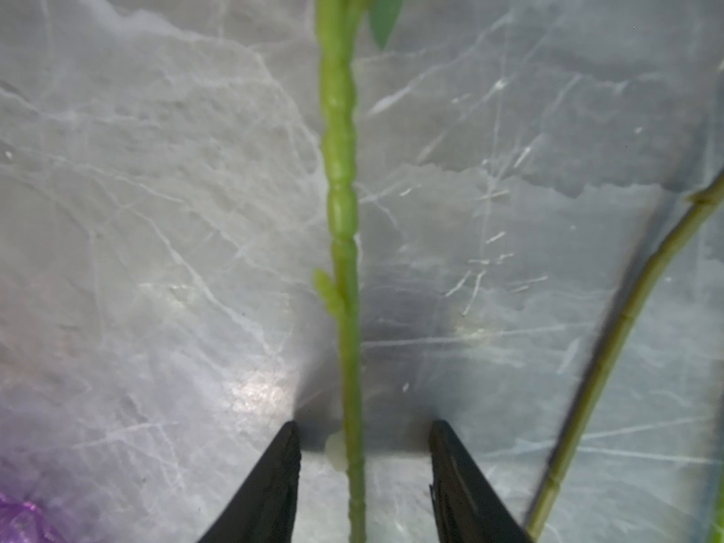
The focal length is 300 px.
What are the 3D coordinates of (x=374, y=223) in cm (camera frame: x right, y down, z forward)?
(0.3, -1.3, 8.5)

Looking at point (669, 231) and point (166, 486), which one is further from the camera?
point (166, 486)

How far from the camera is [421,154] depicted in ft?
0.264

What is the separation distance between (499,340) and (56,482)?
0.154 m

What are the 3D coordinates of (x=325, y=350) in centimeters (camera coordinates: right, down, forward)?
(-1.1, 2.2, 9.3)

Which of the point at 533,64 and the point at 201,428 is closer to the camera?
the point at 533,64

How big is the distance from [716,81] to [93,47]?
6.24 inches

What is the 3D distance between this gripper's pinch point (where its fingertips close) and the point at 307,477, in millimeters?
25

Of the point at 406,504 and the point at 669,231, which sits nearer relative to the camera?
the point at 669,231

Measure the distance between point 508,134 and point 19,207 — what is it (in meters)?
0.137

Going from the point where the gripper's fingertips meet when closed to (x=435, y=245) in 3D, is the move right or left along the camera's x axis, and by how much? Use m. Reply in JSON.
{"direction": "right", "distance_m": 0.021}

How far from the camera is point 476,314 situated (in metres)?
0.089

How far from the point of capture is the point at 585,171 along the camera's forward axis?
0.080m

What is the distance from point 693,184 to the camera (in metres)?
0.080

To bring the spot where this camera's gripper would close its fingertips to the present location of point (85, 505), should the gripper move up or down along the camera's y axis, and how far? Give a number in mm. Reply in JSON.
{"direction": "down", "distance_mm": 28}

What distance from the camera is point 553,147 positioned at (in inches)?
3.11

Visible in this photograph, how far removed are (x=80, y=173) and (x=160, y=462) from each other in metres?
0.088

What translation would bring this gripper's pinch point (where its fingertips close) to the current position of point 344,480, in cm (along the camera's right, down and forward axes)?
(-0.5, 1.7, 0.7)

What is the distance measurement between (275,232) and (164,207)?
32 millimetres

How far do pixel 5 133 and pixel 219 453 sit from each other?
0.106 meters

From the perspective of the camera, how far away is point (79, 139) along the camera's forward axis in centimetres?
8.3

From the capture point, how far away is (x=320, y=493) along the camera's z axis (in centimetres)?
10.5

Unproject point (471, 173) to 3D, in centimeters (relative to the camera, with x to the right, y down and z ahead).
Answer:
(2.9, -2.5, 8.1)

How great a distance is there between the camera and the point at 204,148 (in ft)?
0.269

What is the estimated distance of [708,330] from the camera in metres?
0.088
